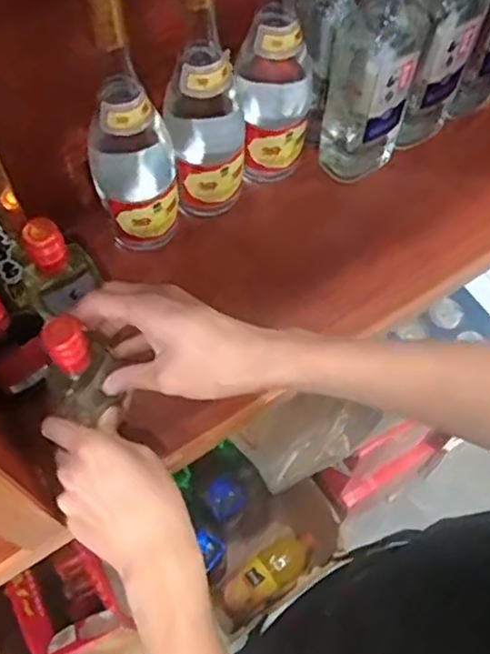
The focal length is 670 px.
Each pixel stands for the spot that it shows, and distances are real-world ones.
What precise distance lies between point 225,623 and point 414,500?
2.043 feet

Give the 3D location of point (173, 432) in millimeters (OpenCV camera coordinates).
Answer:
(-63, 92, 581)

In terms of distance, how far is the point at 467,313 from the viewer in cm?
104.4

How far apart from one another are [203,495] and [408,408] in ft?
2.964

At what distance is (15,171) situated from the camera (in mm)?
596

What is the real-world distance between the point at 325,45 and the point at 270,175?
0.133 meters

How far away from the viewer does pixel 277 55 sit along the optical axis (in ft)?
1.835

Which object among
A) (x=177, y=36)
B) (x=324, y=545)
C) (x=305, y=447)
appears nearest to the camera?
(x=177, y=36)

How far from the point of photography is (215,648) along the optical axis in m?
0.409

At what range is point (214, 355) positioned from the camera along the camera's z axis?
17.80 inches

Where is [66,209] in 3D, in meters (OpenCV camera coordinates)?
(-0.170, -0.112, 0.633)

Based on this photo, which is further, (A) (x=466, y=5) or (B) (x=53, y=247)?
(A) (x=466, y=5)

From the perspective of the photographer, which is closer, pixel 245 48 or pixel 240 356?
pixel 240 356

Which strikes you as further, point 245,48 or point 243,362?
point 245,48

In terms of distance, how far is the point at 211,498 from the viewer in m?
1.282

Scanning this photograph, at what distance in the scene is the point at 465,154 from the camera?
2.293 ft

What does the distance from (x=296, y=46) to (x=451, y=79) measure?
17.6 centimetres

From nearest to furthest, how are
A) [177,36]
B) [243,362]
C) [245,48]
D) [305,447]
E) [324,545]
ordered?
[243,362]
[177,36]
[245,48]
[305,447]
[324,545]

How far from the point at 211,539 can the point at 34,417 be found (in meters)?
0.773

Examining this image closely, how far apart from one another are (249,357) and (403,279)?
1.054 ft

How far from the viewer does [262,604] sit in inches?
54.69

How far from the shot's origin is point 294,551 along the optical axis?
148.7 cm

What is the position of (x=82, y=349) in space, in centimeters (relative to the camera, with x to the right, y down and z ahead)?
(-11.1, 1.6, 45.3)
